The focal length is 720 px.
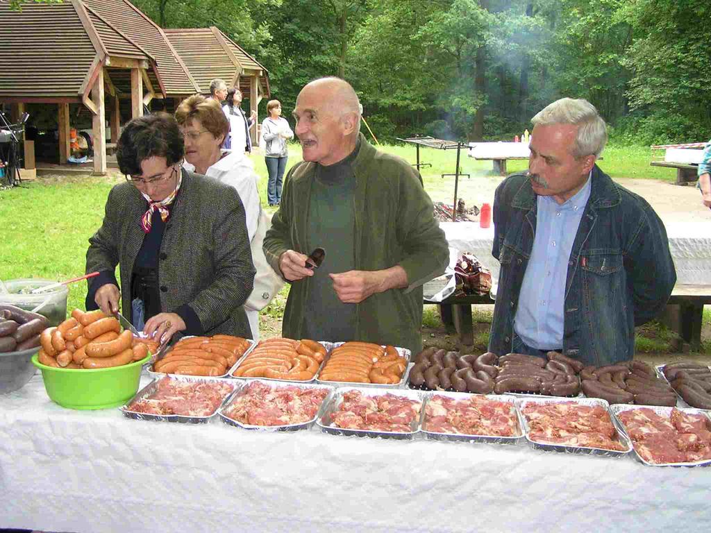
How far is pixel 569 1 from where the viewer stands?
38219mm

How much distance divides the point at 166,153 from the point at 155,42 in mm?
23194

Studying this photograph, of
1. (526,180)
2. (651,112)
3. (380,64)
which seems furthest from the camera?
(380,64)

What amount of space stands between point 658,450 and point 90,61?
57.9ft

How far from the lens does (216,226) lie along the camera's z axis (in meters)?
3.46

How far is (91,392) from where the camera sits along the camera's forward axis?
2.51 meters

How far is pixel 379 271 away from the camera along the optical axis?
132 inches

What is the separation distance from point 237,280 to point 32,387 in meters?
1.02

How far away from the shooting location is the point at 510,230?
3488mm

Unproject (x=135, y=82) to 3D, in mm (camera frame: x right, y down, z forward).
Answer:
(-5870, -4906, 19297)

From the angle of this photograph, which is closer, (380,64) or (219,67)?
(219,67)

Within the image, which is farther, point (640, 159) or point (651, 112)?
point (651, 112)

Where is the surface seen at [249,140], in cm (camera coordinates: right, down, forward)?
(-318, -379, 2172)

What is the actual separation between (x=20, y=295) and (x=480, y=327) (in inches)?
208

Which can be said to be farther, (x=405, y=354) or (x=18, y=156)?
(x=18, y=156)

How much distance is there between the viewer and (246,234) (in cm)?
357

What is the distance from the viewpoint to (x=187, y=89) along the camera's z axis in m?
24.3

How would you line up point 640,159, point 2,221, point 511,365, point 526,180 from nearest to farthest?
point 511,365
point 526,180
point 2,221
point 640,159

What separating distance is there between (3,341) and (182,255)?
3.28 ft

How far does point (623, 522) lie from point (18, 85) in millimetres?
18242

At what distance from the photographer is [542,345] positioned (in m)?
3.39

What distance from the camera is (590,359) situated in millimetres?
3273

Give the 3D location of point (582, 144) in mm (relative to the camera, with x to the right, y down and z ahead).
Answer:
(972, -525, 3098)
